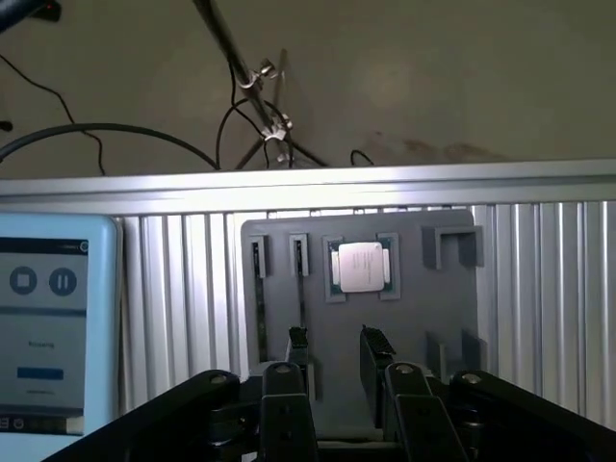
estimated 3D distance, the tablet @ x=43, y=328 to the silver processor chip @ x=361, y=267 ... 27.3 centimetres.
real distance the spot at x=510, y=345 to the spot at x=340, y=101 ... 98.6 centimetres.
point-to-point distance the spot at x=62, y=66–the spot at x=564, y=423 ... 147.8 centimetres.
